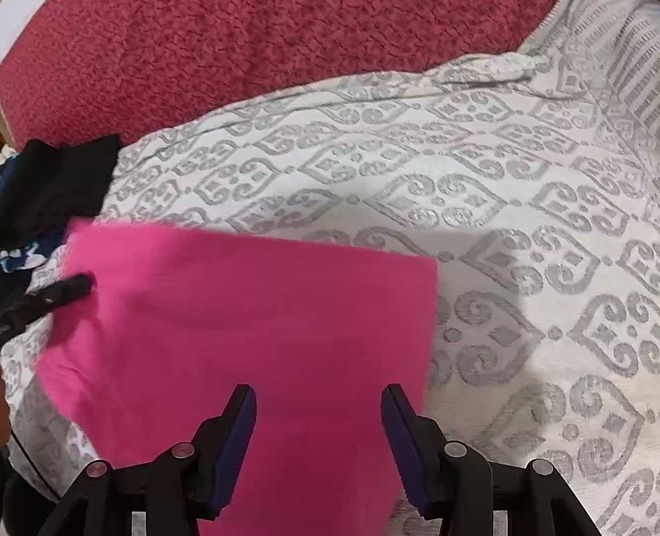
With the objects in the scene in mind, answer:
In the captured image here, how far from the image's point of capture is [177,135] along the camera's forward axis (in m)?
0.402

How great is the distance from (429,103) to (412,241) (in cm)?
22.7

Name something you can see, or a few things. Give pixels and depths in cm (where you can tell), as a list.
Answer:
- patterned white-and-grey bedspread [542,240]: 19.4 cm
- pants [237,340]: 16.0 cm
- red blanket [267,30]

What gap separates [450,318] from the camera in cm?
17.5

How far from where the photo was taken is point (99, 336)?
0.564 ft

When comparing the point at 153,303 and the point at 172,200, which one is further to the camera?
the point at 172,200

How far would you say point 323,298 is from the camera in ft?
0.539

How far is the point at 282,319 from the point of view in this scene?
0.161 metres

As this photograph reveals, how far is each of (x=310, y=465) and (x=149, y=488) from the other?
8.4 centimetres

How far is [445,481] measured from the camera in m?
0.059

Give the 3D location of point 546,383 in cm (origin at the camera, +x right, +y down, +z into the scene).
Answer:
(12.3, 6.0, 13.3)

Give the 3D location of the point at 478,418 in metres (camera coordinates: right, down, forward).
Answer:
(0.079, 0.076, 0.133)

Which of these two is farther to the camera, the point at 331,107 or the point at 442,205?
the point at 331,107

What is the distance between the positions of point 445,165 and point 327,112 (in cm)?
17.0

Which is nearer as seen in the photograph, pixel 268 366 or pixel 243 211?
pixel 268 366

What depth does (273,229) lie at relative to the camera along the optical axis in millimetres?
263

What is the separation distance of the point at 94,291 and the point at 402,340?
224 mm

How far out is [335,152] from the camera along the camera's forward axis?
30.3 centimetres
